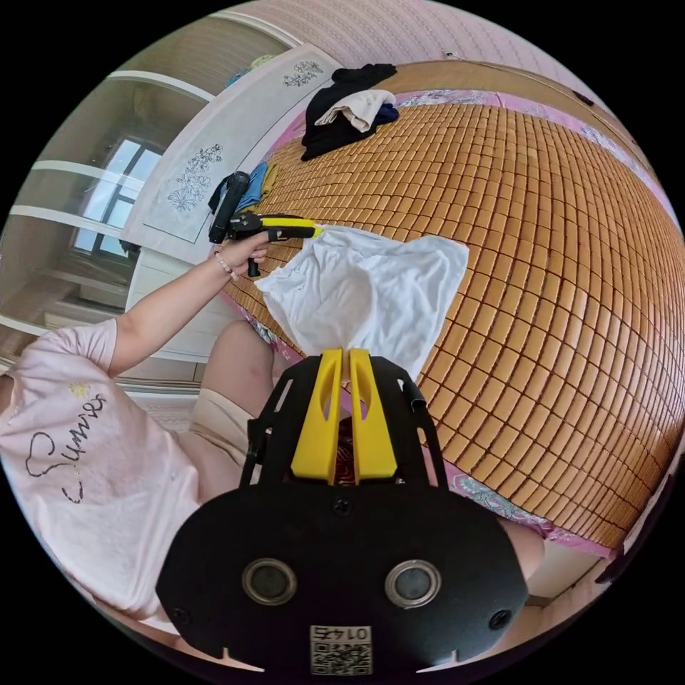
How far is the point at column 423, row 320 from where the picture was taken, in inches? 9 inches
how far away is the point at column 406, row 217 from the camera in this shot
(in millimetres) 271 millimetres
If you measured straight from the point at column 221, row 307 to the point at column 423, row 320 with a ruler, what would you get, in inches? 55 inches
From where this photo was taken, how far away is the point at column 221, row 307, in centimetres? 122 centimetres
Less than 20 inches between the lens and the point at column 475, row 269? yes
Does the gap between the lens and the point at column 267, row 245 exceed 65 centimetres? no
